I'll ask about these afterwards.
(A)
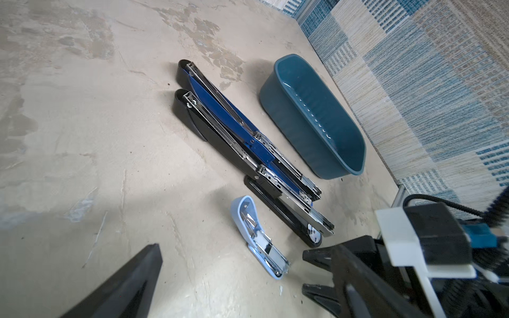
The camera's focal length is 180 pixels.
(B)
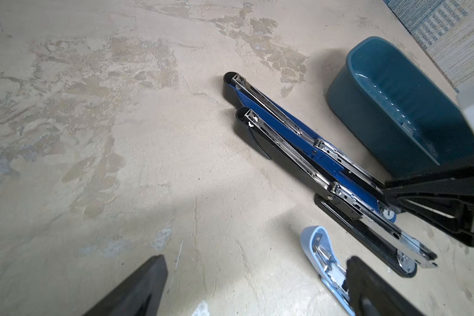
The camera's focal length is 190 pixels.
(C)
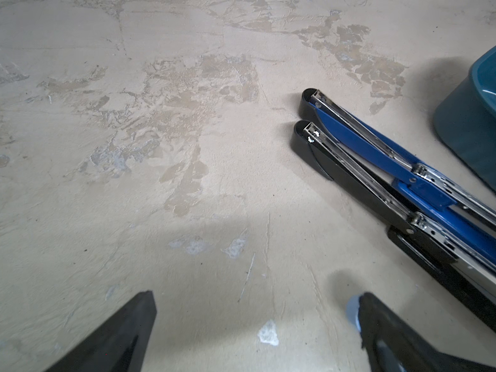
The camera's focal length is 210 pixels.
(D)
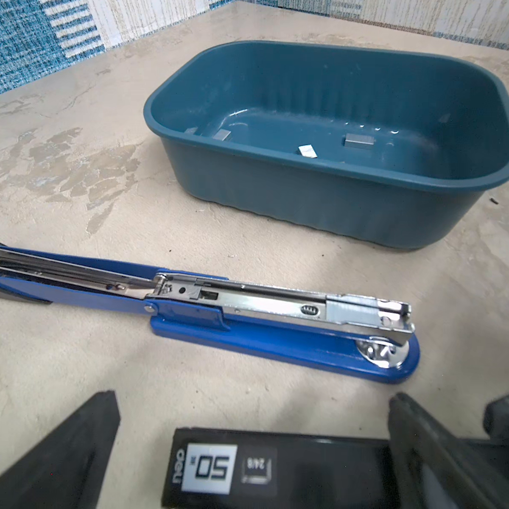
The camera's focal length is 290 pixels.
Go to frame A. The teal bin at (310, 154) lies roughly 26.8 cm from the fingertips.
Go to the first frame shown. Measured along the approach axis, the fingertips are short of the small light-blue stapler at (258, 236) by 8.6 cm.
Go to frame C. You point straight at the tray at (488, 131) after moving 25.1 cm right and 3.2 cm up.
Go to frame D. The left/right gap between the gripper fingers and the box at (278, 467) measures 1.1 cm right.
